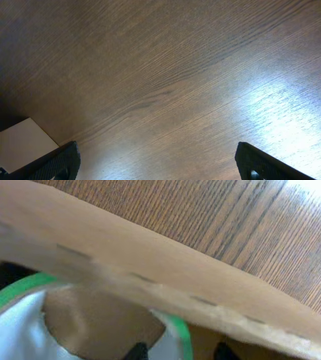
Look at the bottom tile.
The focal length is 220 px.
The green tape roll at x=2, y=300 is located 8.6 centimetres from the end effector's fingertips.
